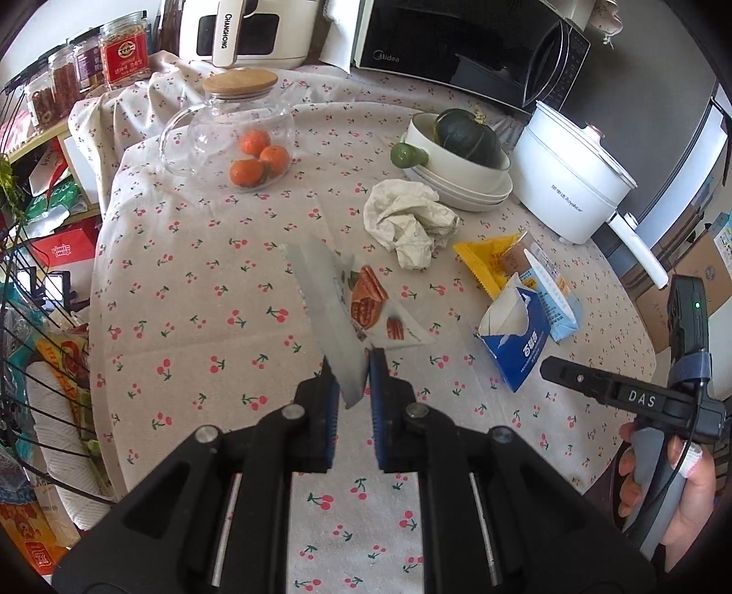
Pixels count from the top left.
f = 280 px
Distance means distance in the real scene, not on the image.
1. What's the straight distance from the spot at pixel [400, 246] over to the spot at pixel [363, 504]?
22.6 cm.
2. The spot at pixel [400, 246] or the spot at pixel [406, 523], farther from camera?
The spot at pixel [400, 246].
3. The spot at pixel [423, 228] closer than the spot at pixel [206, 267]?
No.
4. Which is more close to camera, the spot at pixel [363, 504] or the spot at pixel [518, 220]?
The spot at pixel [363, 504].
